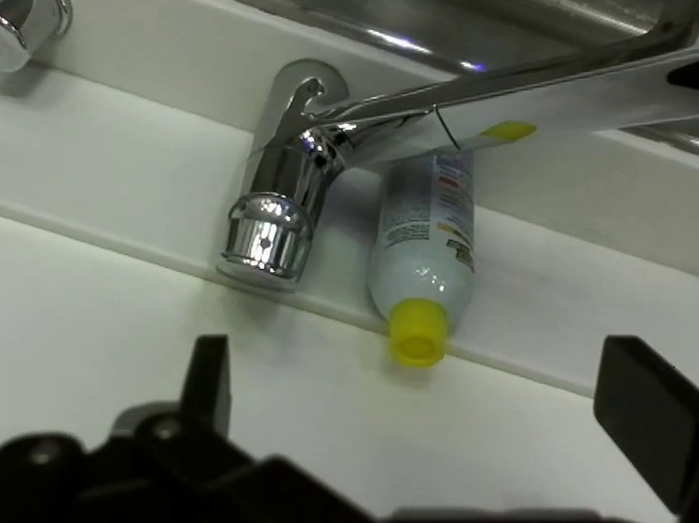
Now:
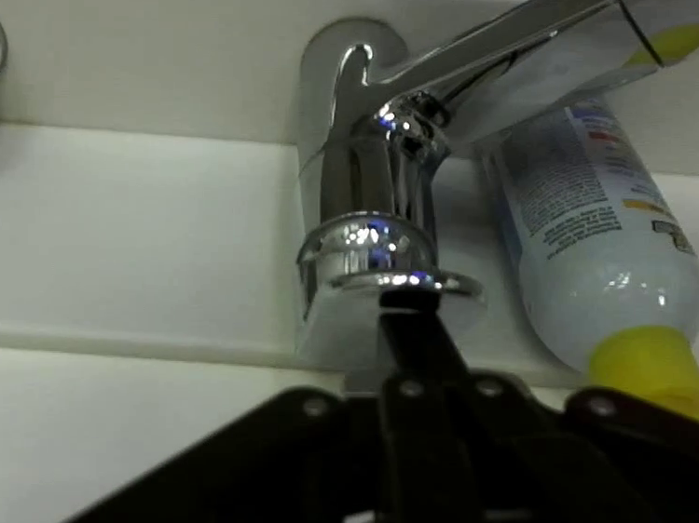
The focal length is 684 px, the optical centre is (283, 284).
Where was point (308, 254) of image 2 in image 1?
[236, 210]
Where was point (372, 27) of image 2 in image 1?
[327, 70]
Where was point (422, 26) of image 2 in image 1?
[361, 79]
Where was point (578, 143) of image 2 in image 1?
[429, 182]
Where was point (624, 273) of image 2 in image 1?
[425, 267]
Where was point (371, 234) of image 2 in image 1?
[277, 207]
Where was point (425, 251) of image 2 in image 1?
[306, 226]
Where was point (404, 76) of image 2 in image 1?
[325, 116]
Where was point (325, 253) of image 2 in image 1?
[247, 212]
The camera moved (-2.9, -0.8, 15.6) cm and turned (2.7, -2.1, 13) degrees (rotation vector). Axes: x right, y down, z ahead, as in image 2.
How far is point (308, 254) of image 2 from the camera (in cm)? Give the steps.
In image 1: (236, 210)
Lens distortion: small
Corrected for the turn = (236, 210) rotated by (-2.7, 2.1, -13) degrees = (249, 252)
Shift in x = 249 - 308 = -59 px
Pixels from centre = 249 - 283 = -34 px
Depth = (focal length × move right - pixels from centre × move ahead) / shift = (684 × (-2.9) - (-34) × 15.6) / (-59) = (-1983.6 - (-530.4)) / (-59) = -1453.2 / (-59) = 24.6 cm
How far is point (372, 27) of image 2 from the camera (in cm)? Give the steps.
In image 1: (327, 70)
Lens distortion: small
Corrected for the turn = (327, 70) rotated by (-2.7, 2.1, -13) degrees = (306, 97)
Shift in y = 97 - 27 = 70 px
Pixels from centre = 97 - 284 = -187 px
Depth = (focal length × move down - pixels from centre × move ahead) / shift = (684 × (-0.8) - (-187) × 15.6) / 70 = (-547.2 - (-2917.2)) / 70 = 2370 / 70 = 33.9 cm
